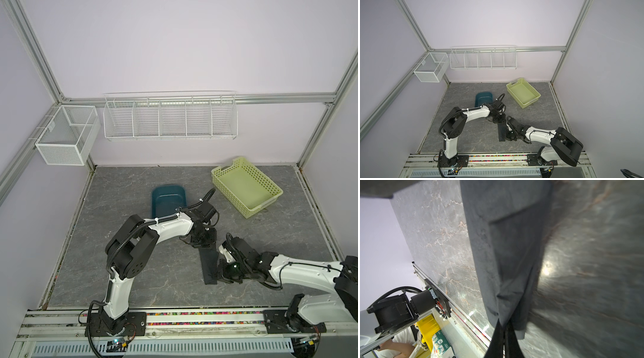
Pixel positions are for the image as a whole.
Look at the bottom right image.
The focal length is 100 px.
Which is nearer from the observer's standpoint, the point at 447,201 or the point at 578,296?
the point at 578,296

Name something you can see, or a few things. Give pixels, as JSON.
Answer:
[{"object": "napkin", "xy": [505, 241]}]

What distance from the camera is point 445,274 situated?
8.90 inches

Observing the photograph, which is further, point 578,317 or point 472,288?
point 472,288

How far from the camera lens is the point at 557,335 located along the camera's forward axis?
0.270 feet

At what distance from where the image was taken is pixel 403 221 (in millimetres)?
354

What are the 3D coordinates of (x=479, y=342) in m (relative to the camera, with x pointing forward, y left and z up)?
(0.225, 0.055, -0.163)

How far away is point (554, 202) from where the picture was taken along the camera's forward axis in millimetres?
55

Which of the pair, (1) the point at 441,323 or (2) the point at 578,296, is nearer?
(2) the point at 578,296

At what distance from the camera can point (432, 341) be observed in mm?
566

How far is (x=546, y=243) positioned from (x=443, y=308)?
0.360 m

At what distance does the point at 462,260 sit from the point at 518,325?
11.1 cm

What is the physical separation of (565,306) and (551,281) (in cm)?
1.9

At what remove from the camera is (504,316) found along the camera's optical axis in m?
0.087

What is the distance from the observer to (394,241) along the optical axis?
461 mm

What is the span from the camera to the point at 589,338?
0.067m

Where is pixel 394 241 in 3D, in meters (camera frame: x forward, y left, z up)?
(0.462, 0.506, 0.105)
